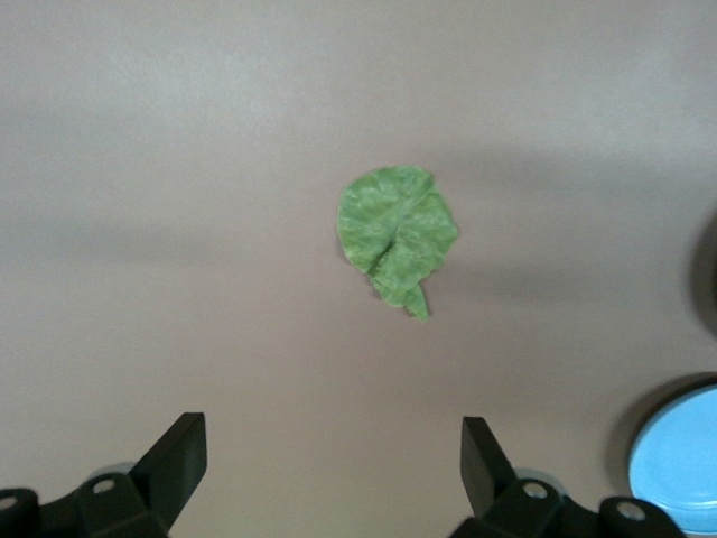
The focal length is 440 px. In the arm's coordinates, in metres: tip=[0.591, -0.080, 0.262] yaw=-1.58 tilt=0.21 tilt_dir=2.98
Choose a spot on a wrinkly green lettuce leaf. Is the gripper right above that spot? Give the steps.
Wrinkly green lettuce leaf: at (397, 229)
Where the gripper would land: (359, 259)
Error right in the image ≈ 0.036 m
Error up in the image ≈ 0.028 m
Image right, in the arm's axes = (cos(yaw), sin(yaw)) = (cos(-1.58), sin(-1.58)) = (-0.009, -1.000)
Image up, in the arm's axes = (-sin(yaw), cos(yaw)) = (1.000, -0.009)
Move = error right × image right + error up × image up = 0.036 × (-0.009, -1.000) + 0.028 × (1.000, -0.009) = (0.028, -0.036) m
New position = tip + move = (0.591, -0.080) + (0.028, -0.036) = (0.619, -0.116) m
Length of the move = √(0.028² + (-0.036)²) = 0.046 m
Lined up (within 0.02 m)? 0.046 ≥ 0.02, so no
